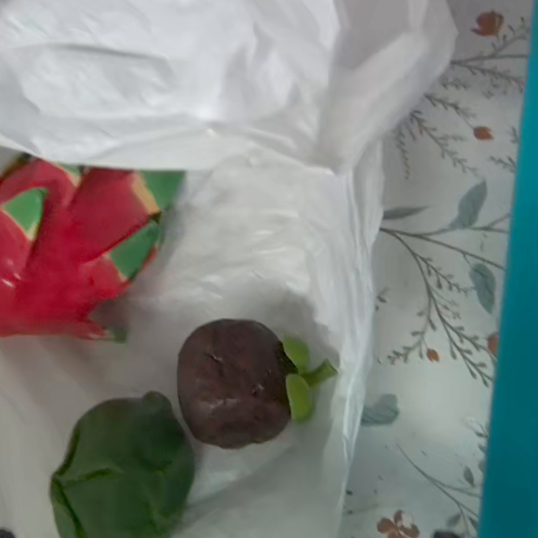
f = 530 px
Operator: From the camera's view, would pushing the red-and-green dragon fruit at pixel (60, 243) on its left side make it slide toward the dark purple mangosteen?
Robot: yes
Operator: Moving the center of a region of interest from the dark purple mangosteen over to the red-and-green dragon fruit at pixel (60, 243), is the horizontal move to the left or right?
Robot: left
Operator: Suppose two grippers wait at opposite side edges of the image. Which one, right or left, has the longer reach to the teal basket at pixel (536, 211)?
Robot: left
